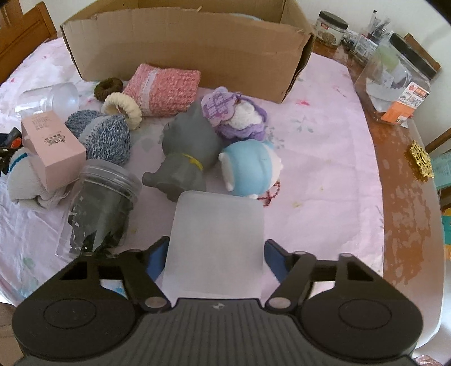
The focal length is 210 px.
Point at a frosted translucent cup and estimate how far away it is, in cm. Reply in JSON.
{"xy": [215, 242], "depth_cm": 12.1}
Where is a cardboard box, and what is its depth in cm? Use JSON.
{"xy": [180, 48], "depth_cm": 17.9}
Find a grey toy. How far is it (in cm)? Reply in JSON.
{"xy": [188, 152], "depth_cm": 15.1}
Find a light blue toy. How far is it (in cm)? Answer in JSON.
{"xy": [251, 169], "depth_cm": 14.8}
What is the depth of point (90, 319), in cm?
4.2
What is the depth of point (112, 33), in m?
0.16
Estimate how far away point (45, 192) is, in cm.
13.6
